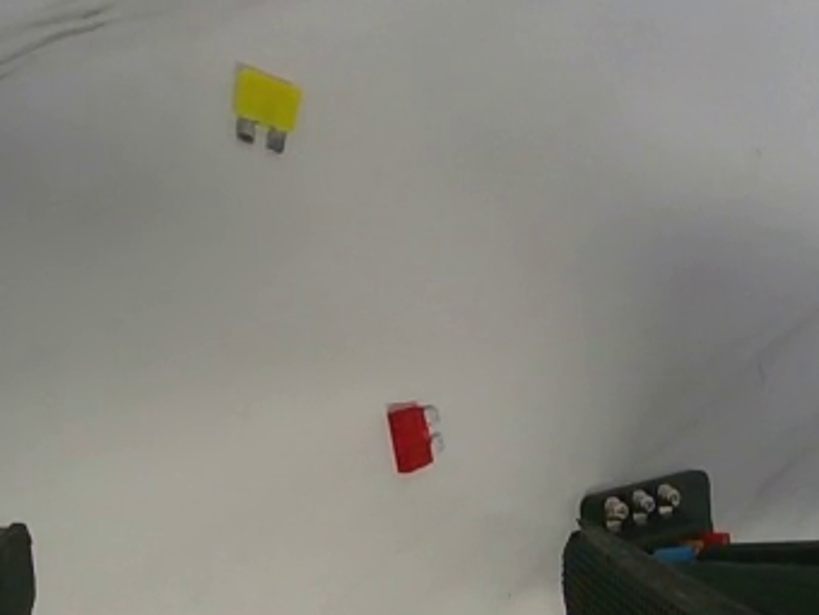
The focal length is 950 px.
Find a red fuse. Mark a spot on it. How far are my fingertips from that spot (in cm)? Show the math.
Where the fingertips would meet: at (257, 537), depth: about 15.0 cm
Red fuse: at (410, 420), depth: about 28.5 cm
Forward = object depth - fingertip depth = 28.5 - 15.0 = 13.5 cm
Right of the fingertips: about 4.1 cm
Down from the fingertips: about -1.9 cm
Total distance = sqrt(forward^2 + right^2 + down^2) = sqrt(13.5^2 + 4.1^2 + (-1.9)^2) = 14.2 cm
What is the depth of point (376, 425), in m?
0.280
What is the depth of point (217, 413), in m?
0.251
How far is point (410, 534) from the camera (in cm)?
28.6
